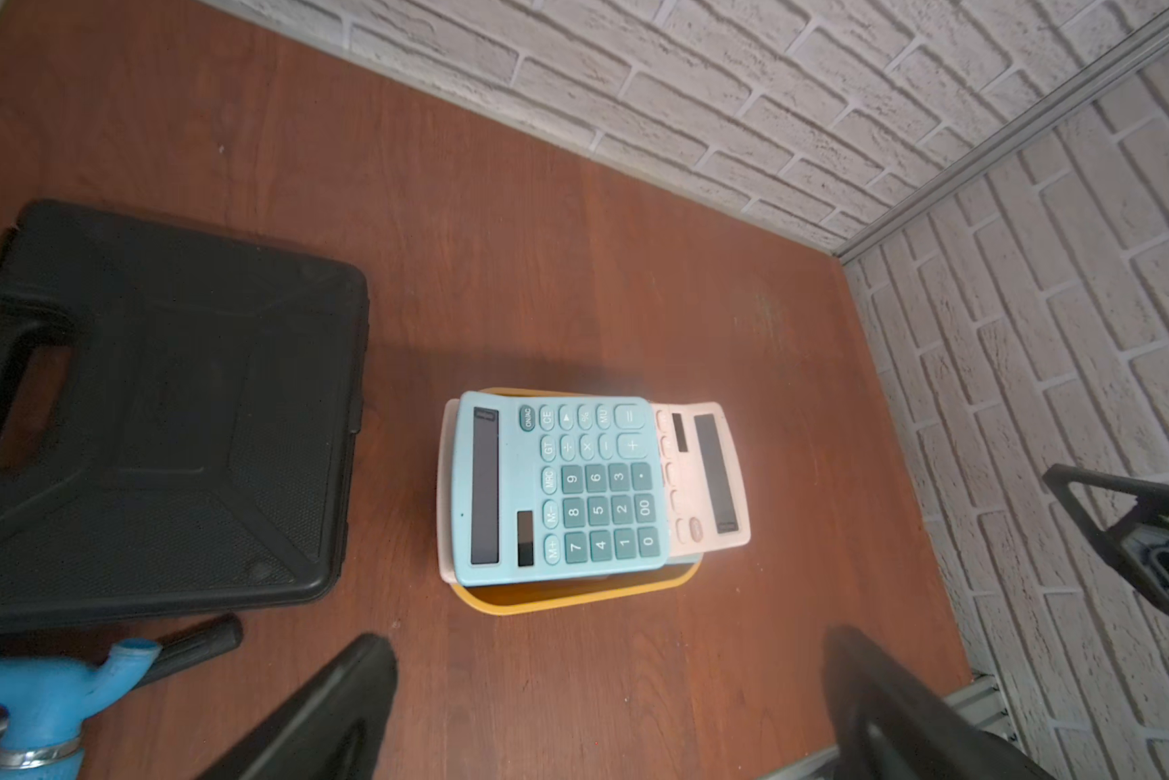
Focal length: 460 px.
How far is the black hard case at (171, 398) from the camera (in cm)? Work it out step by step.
Actual size: about 22.9 cm
Endpoints: (171, 224), (171, 617)
Size in pixels = 617 - 224 = 393 px
Distance = focal length * actual size / size in pixels = 460 * 22.9 / 393 = 26.8 cm
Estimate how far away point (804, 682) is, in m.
0.520
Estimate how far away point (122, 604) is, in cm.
23.8
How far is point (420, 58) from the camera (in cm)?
52.7
